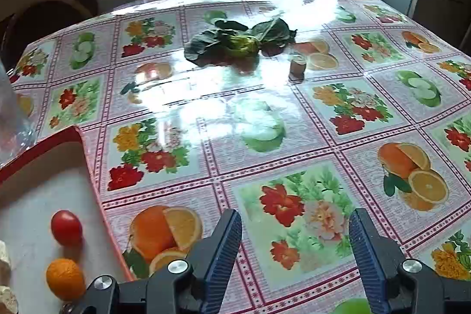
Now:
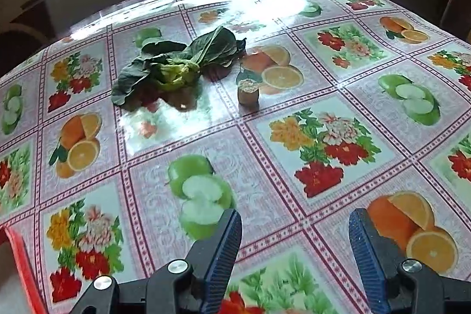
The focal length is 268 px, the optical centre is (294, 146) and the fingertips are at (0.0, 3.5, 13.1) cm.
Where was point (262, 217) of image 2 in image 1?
[305, 140]
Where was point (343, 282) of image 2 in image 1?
[361, 189]
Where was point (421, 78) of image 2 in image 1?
[429, 75]
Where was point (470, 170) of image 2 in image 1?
[462, 141]
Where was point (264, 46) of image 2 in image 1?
[310, 38]
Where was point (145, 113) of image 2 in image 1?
[214, 68]
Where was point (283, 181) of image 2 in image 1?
[321, 122]
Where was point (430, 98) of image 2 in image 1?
[434, 89]
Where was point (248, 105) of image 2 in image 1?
[296, 74]
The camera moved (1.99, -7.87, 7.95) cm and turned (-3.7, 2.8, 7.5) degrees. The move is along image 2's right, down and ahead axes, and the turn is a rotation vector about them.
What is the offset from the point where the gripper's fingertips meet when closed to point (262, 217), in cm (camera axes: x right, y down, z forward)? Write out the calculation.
Match in image 1: (305, 140)
Lens distortion: small
Corrected for the turn = (305, 140) rotated by (3.7, -2.8, -7.5) degrees = (290, 122)
Parallax in y = 122 − 217 = -95 px
Pixels from centre = 122 − 146 = -24 px
Depth = (focal length × move down − pixels from centre × move ahead) ÷ parallax = (268 × (-7.87) − (-24) × 7.95) ÷ (-95) = (-2109.16 − (-190.8)) ÷ (-95) = -1918.36 ÷ (-95) = 20.2 cm
Right of the camera ≈ -2.5 cm
Down from the camera ≈ 5.5 cm
From the fingertips = (right, down, depth) − fingertips = (-2.5, 5.5, 20.2) − (0.0, 3.5, 13.1) = (-2.5, 2.0, 7.1) cm
Is that point where the fingertips would close? no
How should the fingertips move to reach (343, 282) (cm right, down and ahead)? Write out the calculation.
Match in image 1: (361, 189)
Lens distortion: too large to triangulate
Depth by eye ≈ 16.9 cm
Right of the camera ≈ 3.4 cm
Down from the camera ≈ 9.6 cm
From the fingertips = (right, down, depth) − fingertips = (3.4, 9.6, 16.9) − (0.0, 3.5, 13.1) = (3.4, 6.1, 3.8) cm
Is that point where the fingertips would close? no
